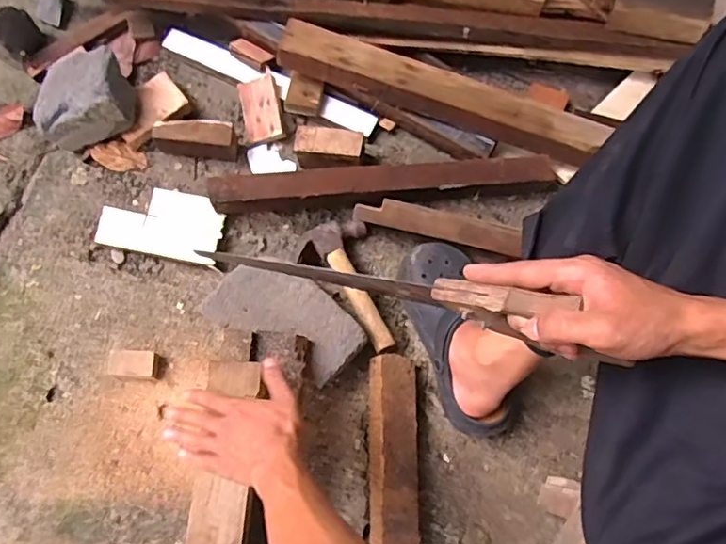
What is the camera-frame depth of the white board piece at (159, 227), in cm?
84.2
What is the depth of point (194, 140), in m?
0.820
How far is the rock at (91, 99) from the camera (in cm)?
83.6
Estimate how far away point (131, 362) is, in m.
0.772
